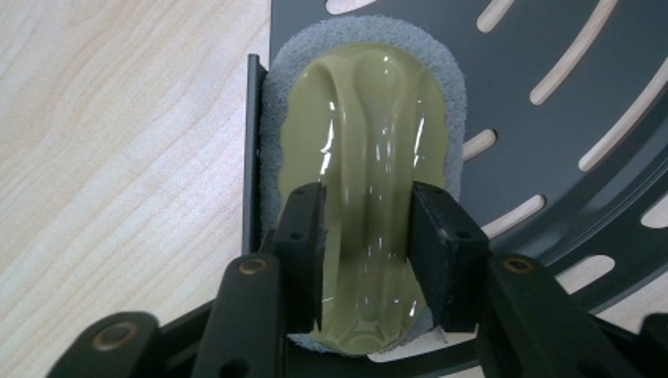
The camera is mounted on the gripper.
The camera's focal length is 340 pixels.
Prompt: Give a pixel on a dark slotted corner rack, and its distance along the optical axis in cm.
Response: <567, 118>, 15.6 cm

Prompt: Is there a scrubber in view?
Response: Yes.

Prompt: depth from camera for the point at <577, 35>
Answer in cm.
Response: 15.1 cm.

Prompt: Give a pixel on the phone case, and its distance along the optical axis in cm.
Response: Not visible.

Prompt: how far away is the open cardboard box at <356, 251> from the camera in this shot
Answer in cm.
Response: Not found.

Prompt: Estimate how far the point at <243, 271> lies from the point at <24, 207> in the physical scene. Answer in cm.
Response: 14.9 cm.

